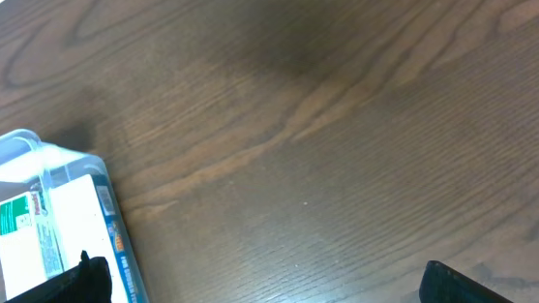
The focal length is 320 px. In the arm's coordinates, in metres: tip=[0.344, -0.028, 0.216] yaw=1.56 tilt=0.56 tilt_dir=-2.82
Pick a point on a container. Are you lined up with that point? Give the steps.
Container: at (17, 165)
Spot straight below the gripper: (310, 227)
Offset right in the picture ≈ -0.302 m
Offset up in the picture ≈ 0.061 m
Picture right, in the arm's axes = (cos(yaw), sin(yaw)) = (cos(1.56), sin(1.56)) = (0.011, 1.000)
Picture up, in the arm's axes = (-sin(yaw), cos(yaw)) = (-1.000, 0.011)
Move = offset right · picture right + offset up · picture up = -0.302 · (0.011, 1.000) + 0.061 · (-1.000, 0.011) = (-0.064, -0.301) m
Goal = tip + move = (0.344, -0.028) + (-0.064, -0.301) = (0.280, -0.329) m
Distance to move = √((-0.064)² + (-0.301)²) = 0.308 m
Lined up (within 0.02 m)? 0.308 ≥ 0.02, so no
